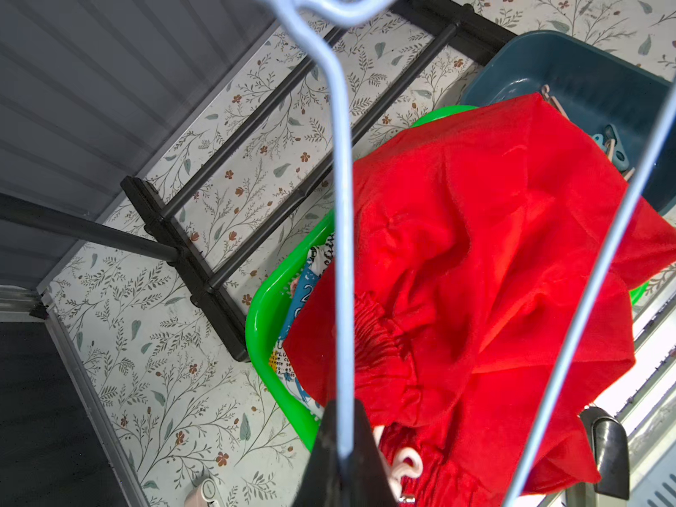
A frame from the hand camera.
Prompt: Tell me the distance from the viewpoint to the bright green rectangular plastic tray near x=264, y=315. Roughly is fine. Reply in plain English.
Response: The camera is separated from the bright green rectangular plastic tray near x=264, y=315 by 33 centimetres.

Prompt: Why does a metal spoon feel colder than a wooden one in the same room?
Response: Metal conducts heat away from your hand faster than wood does.

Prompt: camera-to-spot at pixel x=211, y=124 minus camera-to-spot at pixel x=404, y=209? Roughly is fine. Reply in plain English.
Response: The spot at pixel x=211, y=124 is more remote from the camera than the spot at pixel x=404, y=209 by 35 centimetres.

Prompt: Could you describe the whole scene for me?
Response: A bright red garment lies heaped on a green tub that holds other patterned fabric, with a dark teal basin beside it. A black metal frame rests on a pale surface printed with leaves and small flowers, next to grey ridged panels. Pale blue rods cross the view close to the camera.

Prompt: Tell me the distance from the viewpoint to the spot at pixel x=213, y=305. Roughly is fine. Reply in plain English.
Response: The spot at pixel x=213, y=305 has a depth from the camera of 41 centimetres.

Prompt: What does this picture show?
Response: A red piece of clothing with a white drawstring is draped over a bright green tub on a floral-patterned surface.

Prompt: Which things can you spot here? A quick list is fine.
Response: Red garment, green tub, dark teal basin, clothes pegs, black rack, patterned floor

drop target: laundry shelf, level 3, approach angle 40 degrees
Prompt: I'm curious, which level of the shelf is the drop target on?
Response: Level 3

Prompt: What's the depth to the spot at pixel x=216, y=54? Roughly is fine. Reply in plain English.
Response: In this image, the depth of the spot at pixel x=216, y=54 is roughly 55 centimetres.

